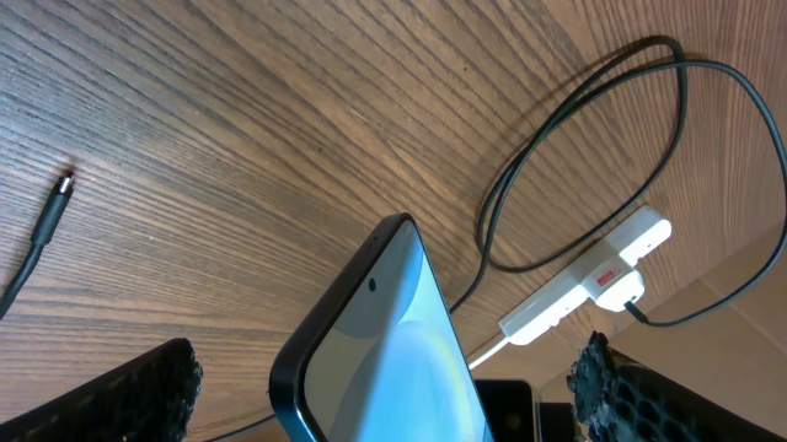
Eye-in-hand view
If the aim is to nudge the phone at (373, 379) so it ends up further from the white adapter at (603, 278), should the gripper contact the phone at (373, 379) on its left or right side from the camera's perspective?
right
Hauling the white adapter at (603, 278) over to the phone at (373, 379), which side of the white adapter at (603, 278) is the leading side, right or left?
left
